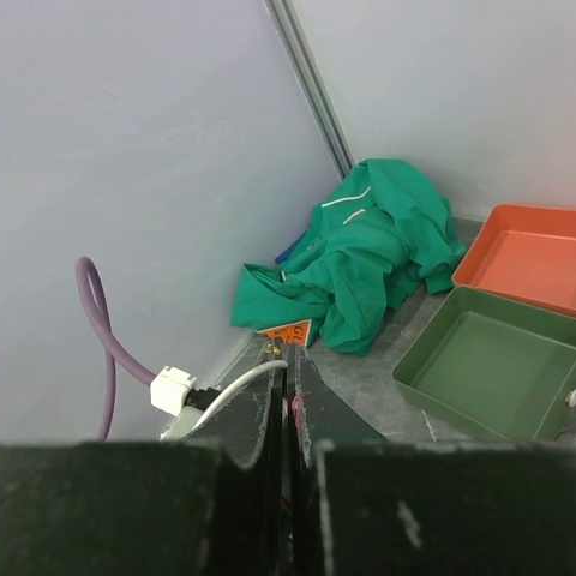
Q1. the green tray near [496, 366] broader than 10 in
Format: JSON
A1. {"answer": false}

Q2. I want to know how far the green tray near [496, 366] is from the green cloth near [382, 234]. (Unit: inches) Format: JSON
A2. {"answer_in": 10.0}

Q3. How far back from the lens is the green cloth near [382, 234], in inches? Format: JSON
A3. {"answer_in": 28.9}

